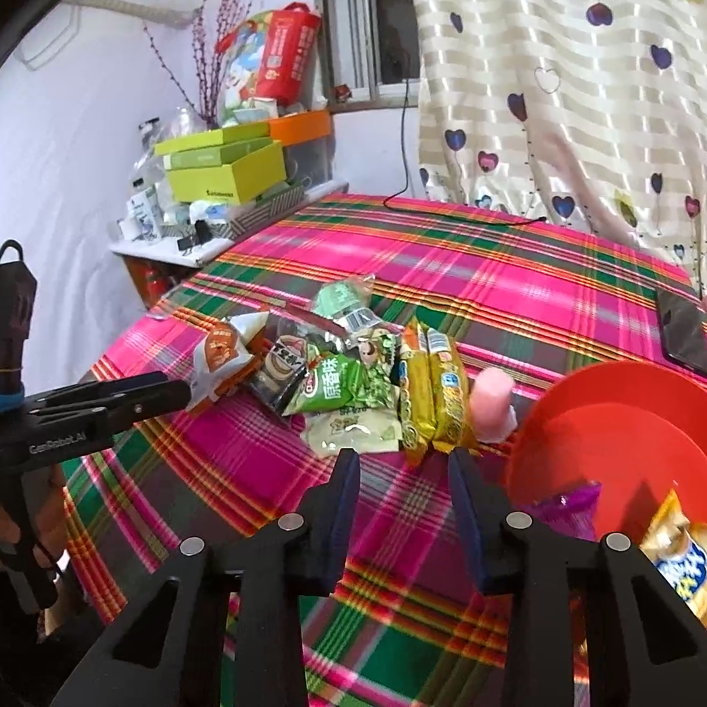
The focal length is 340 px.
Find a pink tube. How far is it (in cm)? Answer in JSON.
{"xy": [492, 397], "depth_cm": 21.6}
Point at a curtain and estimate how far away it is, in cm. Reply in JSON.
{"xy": [620, 136], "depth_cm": 39.9}
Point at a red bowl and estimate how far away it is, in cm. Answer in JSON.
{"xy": [620, 435], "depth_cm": 21.7}
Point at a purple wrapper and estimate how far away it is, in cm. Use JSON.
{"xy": [571, 503], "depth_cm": 16.0}
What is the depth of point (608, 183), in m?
0.452
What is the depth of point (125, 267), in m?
0.875
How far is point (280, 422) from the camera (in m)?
0.252
